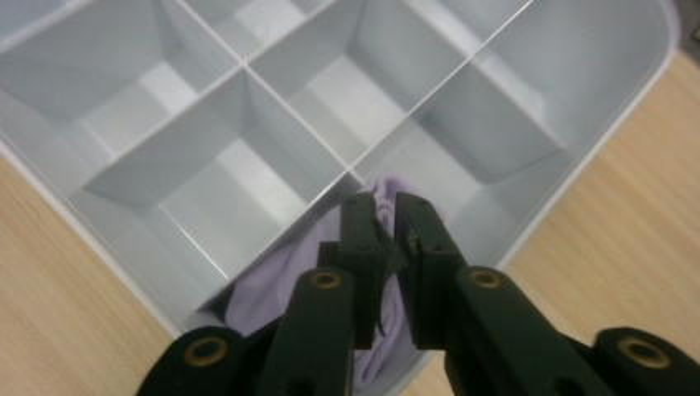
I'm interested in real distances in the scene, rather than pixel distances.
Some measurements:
[INFO] direct distance pixel x=131, y=228–pixel x=220, y=215: 4.7 centimeters
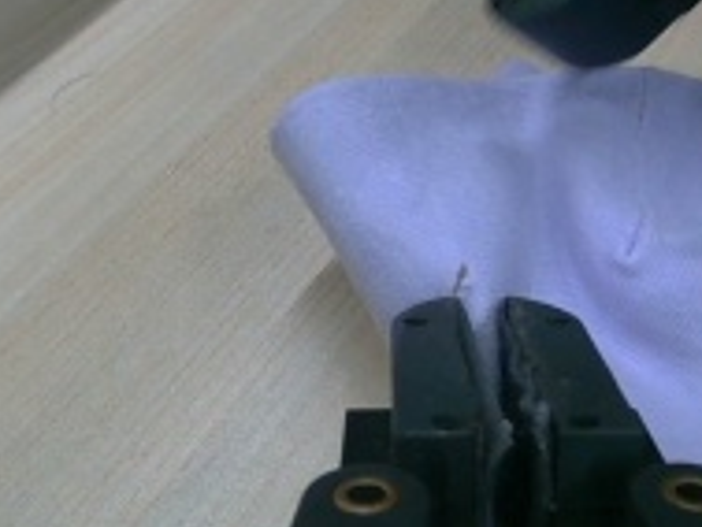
[INFO] direct distance pixel x=540, y=476–pixel x=206, y=209: 10.1 centimeters
